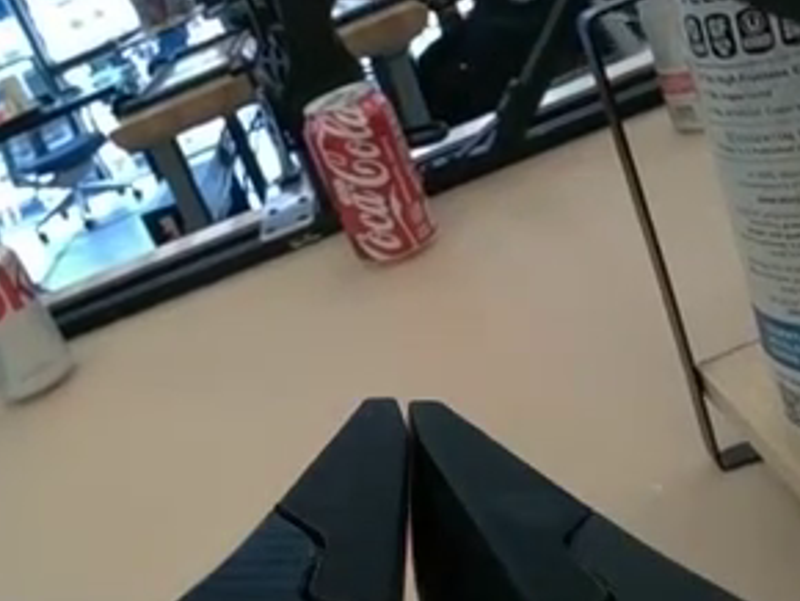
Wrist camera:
Let me know the depth of the red cola can. Give it in cm. approximately 66.6 centimetres
Tell me the width of the red cola can in the real world. Give it in cm. approximately 6.7 centimetres
Measure longest side of the red cola can. Give it in cm. approximately 13.8 centimetres
